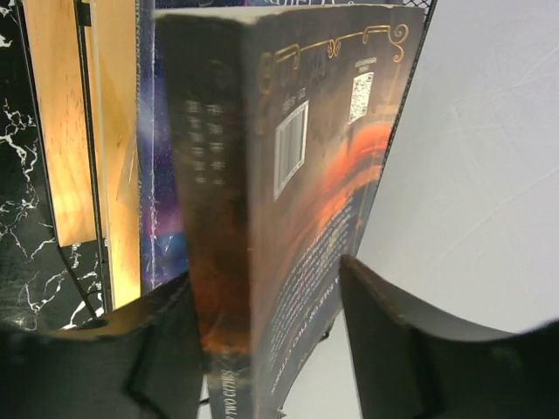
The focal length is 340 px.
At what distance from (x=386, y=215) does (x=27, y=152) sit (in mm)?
363

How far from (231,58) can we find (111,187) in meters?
0.17

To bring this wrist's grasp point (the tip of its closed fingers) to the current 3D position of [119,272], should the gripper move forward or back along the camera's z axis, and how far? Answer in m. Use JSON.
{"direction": "forward", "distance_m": 0.081}

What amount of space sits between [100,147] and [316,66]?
0.14 meters

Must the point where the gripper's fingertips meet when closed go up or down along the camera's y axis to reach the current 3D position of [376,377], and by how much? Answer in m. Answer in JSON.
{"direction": "down", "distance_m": 0.024}

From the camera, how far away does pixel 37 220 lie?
0.34 m

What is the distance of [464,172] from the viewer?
34.9cm

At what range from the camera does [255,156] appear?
7.7cm

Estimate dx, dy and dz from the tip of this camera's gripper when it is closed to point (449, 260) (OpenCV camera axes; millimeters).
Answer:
(169, 28, 194)

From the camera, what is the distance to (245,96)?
67 millimetres

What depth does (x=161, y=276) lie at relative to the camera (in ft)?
0.58

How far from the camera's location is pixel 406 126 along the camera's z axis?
0.39m

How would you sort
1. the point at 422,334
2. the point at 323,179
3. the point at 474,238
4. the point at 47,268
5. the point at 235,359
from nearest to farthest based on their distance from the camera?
the point at 422,334 < the point at 235,359 < the point at 323,179 < the point at 474,238 < the point at 47,268

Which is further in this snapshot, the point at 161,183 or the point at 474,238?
the point at 474,238

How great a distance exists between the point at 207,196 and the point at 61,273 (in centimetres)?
37.8

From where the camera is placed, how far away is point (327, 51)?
103 mm

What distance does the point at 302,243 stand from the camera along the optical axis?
0.443ft

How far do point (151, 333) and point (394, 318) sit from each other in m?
0.05

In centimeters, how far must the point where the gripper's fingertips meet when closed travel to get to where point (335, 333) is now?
28.5

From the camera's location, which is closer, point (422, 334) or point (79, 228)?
point (422, 334)

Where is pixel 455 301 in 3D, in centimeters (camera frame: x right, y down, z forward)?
(16.9, 8.7, 33.3)

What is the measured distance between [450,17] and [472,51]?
5.4 cm

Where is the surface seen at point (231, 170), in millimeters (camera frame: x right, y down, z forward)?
(-12, -10, 77)

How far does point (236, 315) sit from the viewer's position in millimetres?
102

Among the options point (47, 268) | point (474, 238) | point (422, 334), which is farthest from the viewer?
point (47, 268)

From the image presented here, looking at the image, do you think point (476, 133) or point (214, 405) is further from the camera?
point (476, 133)

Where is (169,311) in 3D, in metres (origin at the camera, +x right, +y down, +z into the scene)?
(-0.028, 0.024, 0.083)
